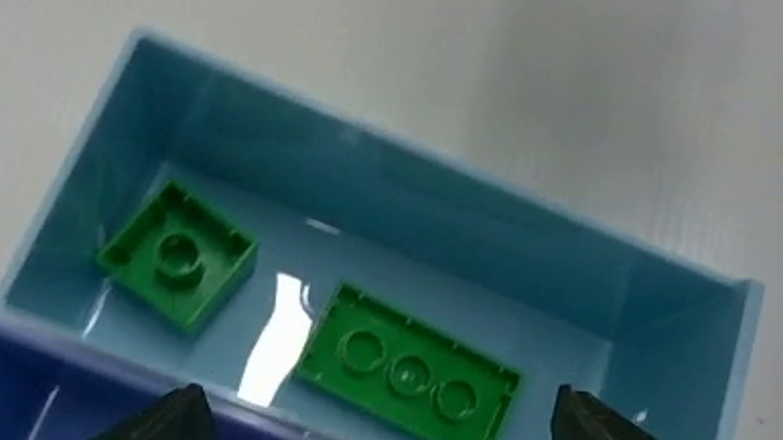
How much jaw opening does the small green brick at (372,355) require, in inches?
1.2 in.
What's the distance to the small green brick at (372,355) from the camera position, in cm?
24.1 cm.
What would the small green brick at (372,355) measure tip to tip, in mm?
63 mm.
